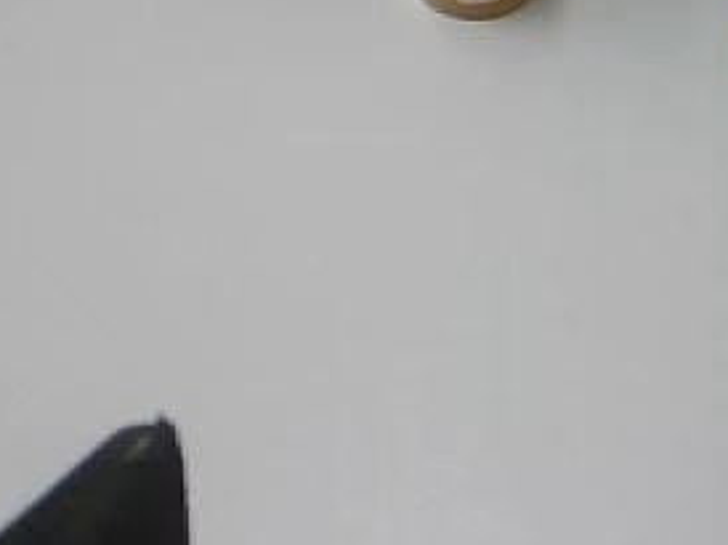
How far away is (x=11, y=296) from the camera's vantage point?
0.441m

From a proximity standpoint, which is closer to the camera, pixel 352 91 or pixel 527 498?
pixel 527 498

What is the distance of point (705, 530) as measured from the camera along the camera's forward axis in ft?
1.214

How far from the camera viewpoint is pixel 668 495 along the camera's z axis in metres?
0.378

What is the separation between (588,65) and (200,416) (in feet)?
0.669

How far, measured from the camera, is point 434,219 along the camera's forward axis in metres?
0.452

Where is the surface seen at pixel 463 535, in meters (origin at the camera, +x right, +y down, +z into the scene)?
(0.029, 0.074, 0.376)

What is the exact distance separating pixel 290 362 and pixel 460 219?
8.1cm

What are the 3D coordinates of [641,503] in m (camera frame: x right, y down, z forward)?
(0.080, 0.066, 0.377)

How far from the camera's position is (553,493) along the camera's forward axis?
1.252ft

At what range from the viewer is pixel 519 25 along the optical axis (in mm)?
513

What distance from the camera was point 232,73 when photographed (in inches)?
19.90

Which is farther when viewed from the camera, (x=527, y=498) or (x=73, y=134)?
(x=73, y=134)

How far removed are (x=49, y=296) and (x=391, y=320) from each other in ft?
0.372

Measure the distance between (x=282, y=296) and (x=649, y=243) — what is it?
12.5 centimetres

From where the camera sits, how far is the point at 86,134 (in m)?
0.488

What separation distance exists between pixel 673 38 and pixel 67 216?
0.239 meters

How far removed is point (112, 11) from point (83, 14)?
0.012 m

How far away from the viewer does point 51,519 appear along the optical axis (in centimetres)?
10.0

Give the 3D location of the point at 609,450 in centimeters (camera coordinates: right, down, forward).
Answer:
(7.3, 5.3, 38.9)
